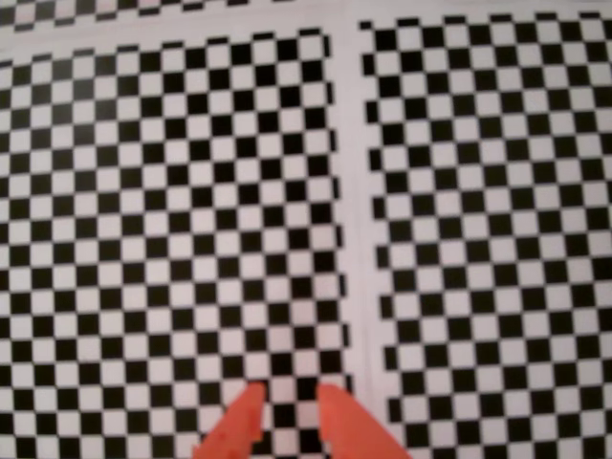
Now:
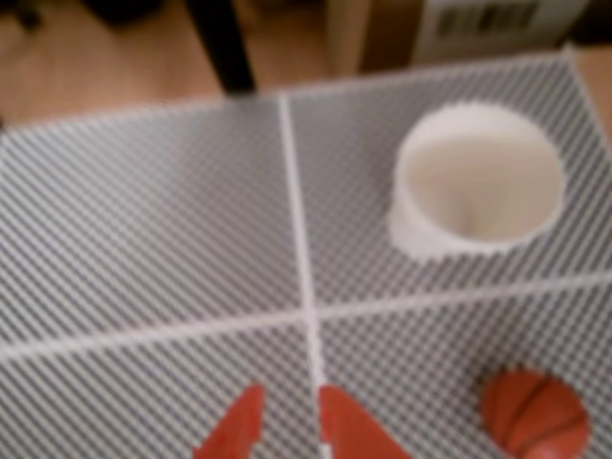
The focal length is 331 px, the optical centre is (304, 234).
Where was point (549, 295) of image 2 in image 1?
out of view
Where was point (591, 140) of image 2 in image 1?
out of view
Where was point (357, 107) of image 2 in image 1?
out of view
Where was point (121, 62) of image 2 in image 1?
out of view
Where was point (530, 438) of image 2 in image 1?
out of view
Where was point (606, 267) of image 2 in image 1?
out of view
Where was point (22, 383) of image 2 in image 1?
out of view
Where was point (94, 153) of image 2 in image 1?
out of view
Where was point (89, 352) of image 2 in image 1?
out of view
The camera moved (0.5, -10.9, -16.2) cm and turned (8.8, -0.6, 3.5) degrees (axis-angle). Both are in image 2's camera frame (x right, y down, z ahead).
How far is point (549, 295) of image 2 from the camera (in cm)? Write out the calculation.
Same point in image 1: out of view, so can't triangulate
Estimated depth ≈ 25.4 cm
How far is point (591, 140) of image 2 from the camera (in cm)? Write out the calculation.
Same point in image 1: out of view, so can't triangulate
Estimated depth ≈ 28.4 cm
